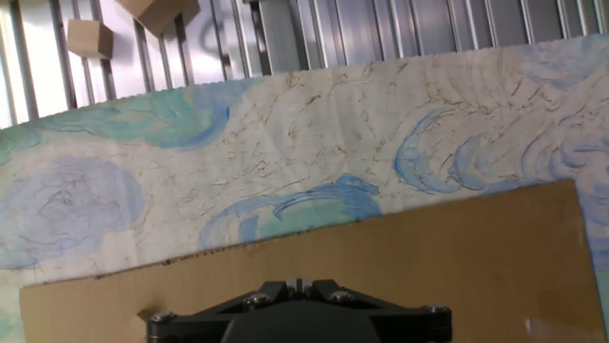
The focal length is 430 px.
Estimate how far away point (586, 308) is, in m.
0.446
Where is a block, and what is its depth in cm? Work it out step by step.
Pixel: (89, 33)
Endpoints: (88, 56), (91, 21)
Span in the image = √((91 − 88)² + (56 − 21)²) = 35 px
Physical span ≈ 3.3 cm
Depth = focal length × physical span ÷ span in the image = 430 × 3.3 ÷ 35 = 40.5 cm
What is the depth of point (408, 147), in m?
0.448
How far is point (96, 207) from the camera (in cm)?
43.6
